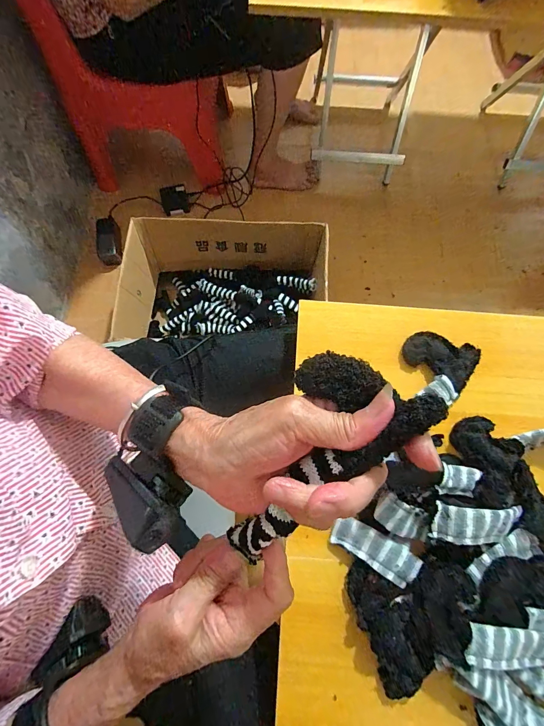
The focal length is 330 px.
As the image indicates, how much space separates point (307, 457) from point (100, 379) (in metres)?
0.160

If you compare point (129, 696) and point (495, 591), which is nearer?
point (129, 696)

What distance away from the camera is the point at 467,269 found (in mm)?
957

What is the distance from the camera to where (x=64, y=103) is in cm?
82.2

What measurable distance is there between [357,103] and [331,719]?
4.712 feet

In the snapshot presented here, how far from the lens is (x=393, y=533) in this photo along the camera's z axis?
0.340 metres

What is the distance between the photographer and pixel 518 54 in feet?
3.527

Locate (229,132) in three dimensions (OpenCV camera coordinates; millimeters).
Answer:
(-144, -788, 1137)

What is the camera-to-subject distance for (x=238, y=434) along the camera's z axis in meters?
0.181

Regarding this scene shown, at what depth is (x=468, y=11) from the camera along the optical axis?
56.3 centimetres

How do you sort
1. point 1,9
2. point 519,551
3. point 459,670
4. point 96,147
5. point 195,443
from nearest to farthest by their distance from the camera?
point 195,443 < point 459,670 < point 519,551 < point 1,9 < point 96,147

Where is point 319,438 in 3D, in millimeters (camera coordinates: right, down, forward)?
(25, 40, 175)

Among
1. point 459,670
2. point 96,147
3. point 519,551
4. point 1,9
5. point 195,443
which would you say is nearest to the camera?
point 195,443

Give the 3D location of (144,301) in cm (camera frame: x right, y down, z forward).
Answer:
(-31.9, -15.3, 83.1)

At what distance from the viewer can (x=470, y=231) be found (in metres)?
1.001

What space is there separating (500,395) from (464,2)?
66.4cm

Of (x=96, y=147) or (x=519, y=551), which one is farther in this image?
(x=96, y=147)

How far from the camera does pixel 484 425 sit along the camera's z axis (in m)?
0.372

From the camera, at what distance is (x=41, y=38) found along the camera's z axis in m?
0.702

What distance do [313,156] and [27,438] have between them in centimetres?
105.7

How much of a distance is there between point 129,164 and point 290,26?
0.531 m

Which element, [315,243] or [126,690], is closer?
[126,690]

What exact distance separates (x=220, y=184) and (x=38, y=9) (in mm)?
481
